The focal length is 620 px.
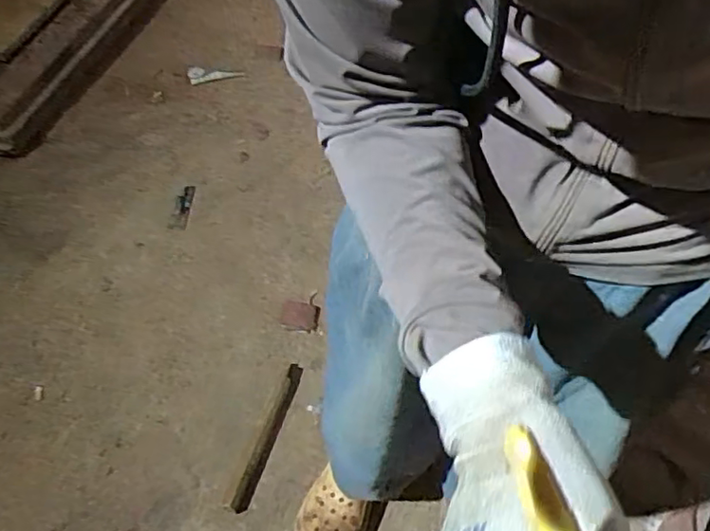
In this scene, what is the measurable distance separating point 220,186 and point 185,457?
0.79m

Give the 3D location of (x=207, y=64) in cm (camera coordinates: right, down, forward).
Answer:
(-50.8, -69.1, 212.1)

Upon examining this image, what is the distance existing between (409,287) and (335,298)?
14.06 inches

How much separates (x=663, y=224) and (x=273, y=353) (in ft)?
3.41

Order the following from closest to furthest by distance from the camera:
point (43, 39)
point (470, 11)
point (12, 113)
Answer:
point (470, 11) < point (12, 113) < point (43, 39)

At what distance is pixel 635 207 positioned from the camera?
36.2 cm

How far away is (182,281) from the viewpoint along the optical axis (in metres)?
1.46

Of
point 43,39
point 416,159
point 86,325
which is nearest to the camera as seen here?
point 416,159

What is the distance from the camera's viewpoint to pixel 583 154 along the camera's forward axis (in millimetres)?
307

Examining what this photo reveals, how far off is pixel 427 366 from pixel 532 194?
132 mm

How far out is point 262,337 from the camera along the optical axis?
1362mm

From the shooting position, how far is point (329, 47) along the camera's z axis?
31.2 centimetres

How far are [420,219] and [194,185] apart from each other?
4.864 feet

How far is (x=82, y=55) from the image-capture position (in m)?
2.11

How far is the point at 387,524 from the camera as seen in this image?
1104mm

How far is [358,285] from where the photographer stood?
0.60m

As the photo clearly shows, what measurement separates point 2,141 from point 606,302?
1.77 m

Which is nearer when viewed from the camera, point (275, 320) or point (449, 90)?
point (449, 90)

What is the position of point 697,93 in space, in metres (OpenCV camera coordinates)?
(0.103, -0.052, 0.186)

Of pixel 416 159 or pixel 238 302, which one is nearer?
pixel 416 159

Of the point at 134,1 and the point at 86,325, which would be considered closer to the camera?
the point at 86,325

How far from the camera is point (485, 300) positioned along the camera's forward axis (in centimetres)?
29.4

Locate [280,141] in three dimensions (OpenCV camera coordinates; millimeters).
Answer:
(-220, -366, 1820)
